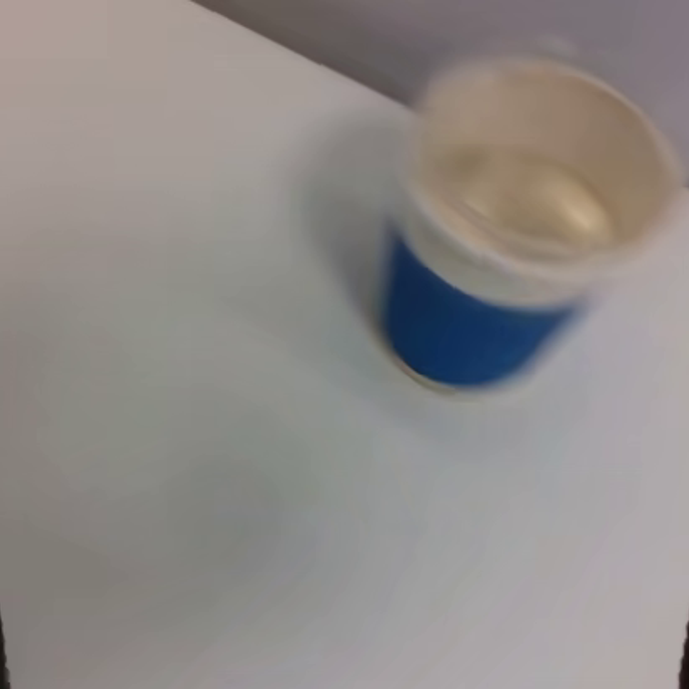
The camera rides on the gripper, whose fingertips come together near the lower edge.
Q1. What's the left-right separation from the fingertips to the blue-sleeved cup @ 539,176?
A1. right by 5.9 cm

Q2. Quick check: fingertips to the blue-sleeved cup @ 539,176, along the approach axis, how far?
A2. 18.9 cm

